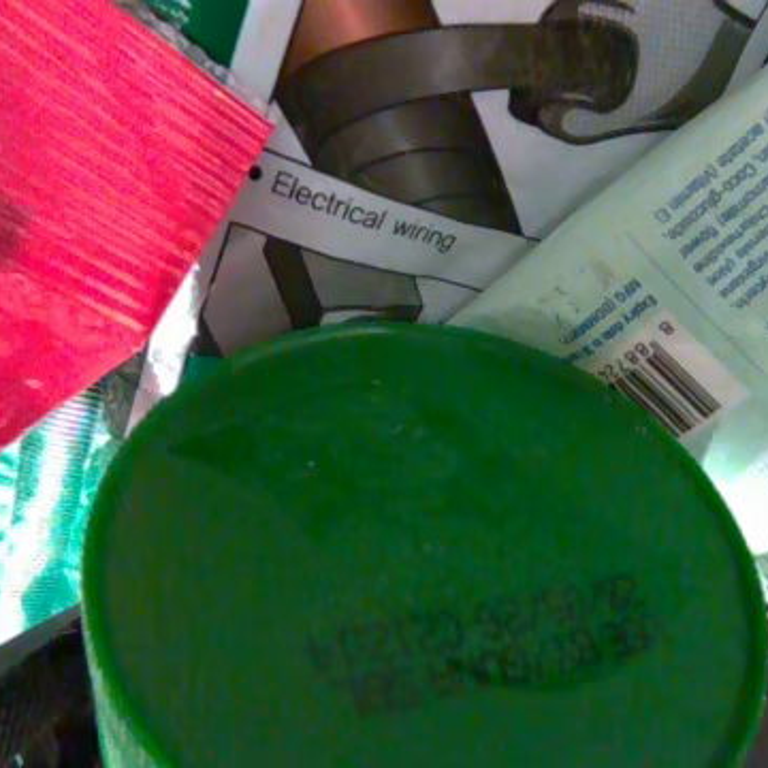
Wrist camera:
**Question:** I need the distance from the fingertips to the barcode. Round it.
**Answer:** The gap is 4 cm.

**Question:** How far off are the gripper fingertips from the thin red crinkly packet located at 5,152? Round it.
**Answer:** That's about 7 cm.

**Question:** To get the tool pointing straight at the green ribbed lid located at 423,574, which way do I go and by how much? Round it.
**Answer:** Move 0 cm left and 3 cm up to align with the green ribbed lid located at 423,574.

